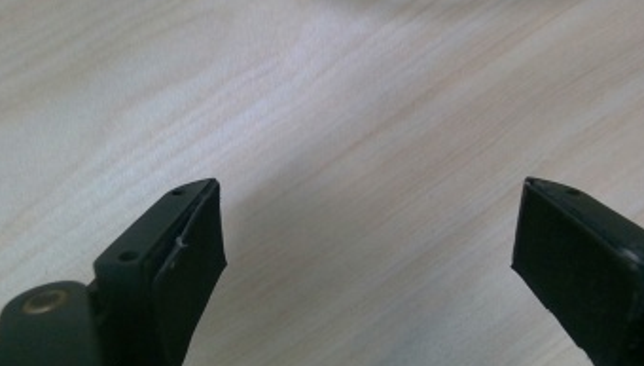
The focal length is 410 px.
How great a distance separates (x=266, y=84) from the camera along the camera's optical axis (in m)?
0.139

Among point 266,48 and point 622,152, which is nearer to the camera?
point 266,48

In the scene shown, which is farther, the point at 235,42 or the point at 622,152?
the point at 622,152

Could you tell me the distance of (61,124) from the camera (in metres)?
0.130

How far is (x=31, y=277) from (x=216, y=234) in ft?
0.249

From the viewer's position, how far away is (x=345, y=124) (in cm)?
14.3

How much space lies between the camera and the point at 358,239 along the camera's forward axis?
0.473 ft

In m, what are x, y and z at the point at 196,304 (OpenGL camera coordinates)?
(-0.025, -0.024, -0.083)

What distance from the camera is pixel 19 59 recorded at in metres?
0.128

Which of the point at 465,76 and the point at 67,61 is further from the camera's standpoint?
the point at 465,76

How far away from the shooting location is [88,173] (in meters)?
0.131

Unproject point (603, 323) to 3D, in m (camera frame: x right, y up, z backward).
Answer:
(0.049, -0.025, -0.071)

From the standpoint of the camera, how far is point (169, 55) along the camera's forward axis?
135 millimetres

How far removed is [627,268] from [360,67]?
102 millimetres

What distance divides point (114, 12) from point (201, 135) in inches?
1.90

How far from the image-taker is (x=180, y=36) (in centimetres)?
13.5

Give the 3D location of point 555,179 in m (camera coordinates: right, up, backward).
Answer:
(0.090, 0.001, -0.156)

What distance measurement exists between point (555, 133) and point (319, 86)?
0.093 m

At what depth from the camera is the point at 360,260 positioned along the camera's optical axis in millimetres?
144

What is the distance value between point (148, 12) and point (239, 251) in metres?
0.084

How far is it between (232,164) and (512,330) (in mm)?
119
